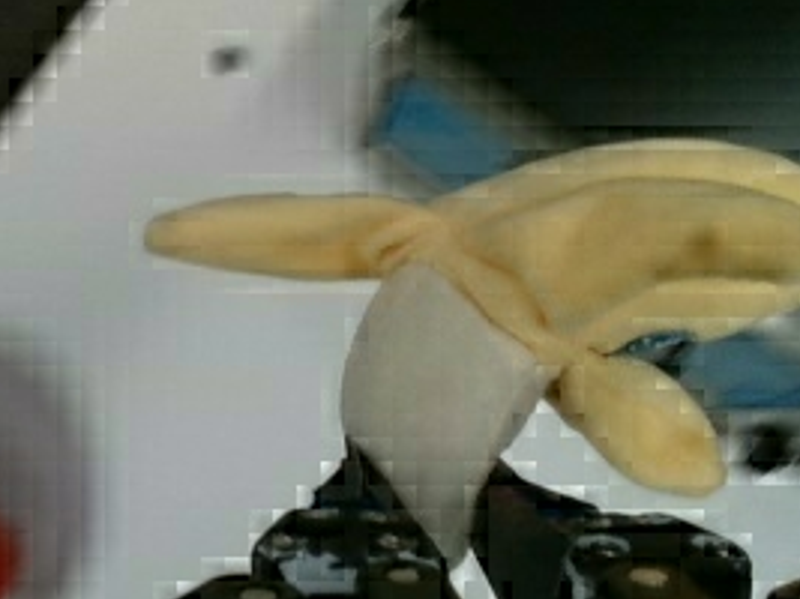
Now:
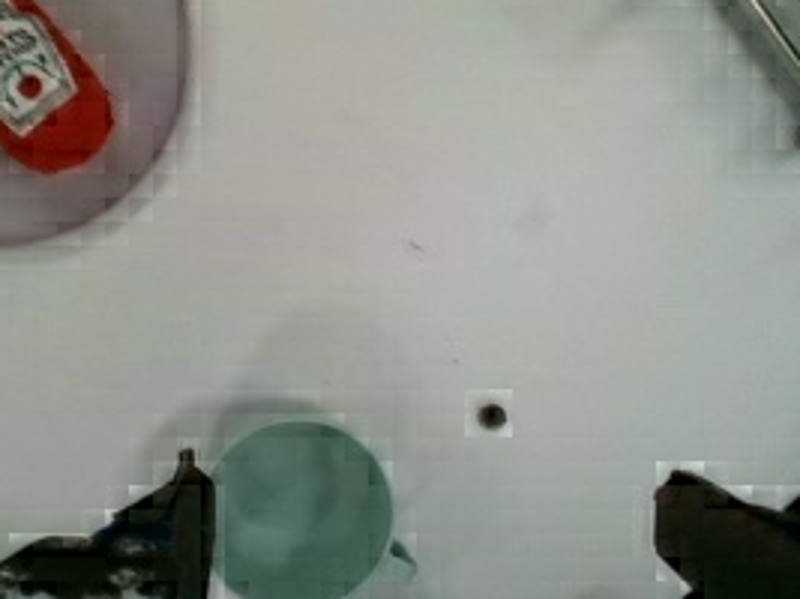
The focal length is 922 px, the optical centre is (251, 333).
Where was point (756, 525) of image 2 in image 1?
on the gripper
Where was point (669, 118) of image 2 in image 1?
out of view
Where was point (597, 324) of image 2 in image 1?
out of view
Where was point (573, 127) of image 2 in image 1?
out of view
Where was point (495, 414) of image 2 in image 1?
out of view
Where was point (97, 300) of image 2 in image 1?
out of view
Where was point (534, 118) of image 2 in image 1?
out of view
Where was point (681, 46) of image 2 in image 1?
out of view
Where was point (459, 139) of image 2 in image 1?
out of view
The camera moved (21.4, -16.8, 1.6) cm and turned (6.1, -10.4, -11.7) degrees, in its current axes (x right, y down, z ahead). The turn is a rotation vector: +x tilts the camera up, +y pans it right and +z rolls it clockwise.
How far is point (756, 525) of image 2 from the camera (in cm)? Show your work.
In image 1: it moves with the camera, so can't triangulate
Depth by eye ≈ 14.0 cm
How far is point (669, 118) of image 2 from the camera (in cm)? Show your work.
In image 1: out of view, so can't triangulate
Depth by eye ≈ 51.1 cm
